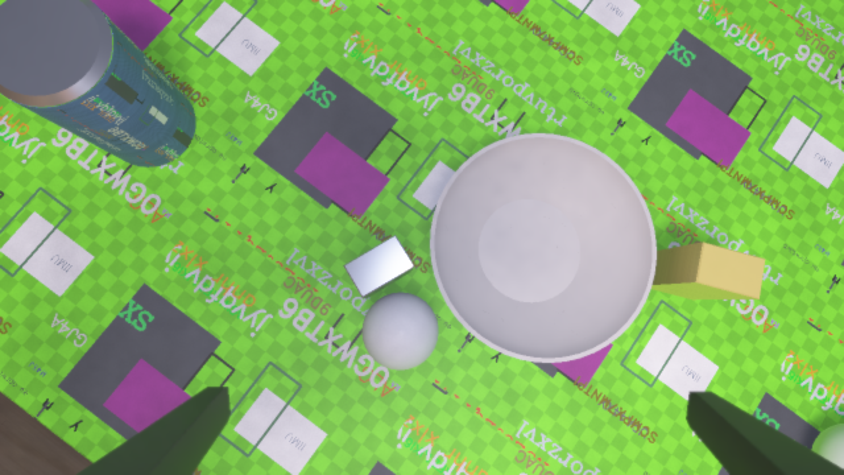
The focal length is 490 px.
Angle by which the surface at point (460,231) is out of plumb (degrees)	50
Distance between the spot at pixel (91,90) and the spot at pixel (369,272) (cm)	17.7
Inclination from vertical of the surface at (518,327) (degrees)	49
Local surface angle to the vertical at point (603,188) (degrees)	44
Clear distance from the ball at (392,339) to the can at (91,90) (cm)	18.1
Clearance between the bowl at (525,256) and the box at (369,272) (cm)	1.3
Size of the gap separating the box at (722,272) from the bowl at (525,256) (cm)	1.3
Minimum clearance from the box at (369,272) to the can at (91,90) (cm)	15.2
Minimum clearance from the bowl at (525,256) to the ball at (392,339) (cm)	1.3
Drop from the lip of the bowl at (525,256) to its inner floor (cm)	3.6
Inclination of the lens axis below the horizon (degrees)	82
